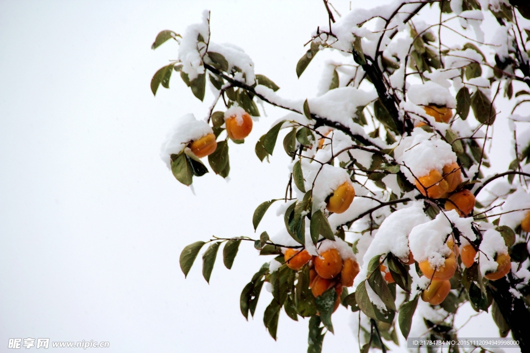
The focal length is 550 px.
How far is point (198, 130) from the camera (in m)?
1.158
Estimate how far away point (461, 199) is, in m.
1.170
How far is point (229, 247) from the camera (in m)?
1.233
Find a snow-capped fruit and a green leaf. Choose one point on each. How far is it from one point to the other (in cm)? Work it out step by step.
Snow-capped fruit: at (440, 270), depth ≈ 95.7 cm
Green leaf: at (380, 286), depth ≈ 103.5 cm
Offset in the image plane ≈ 9.7 cm
Depth offset = 103.5 − 95.7 = 7.8 cm
Total distance = √(offset in the image plane² + depth offset²) = √(9.7² + 7.8²) = 12.4 cm
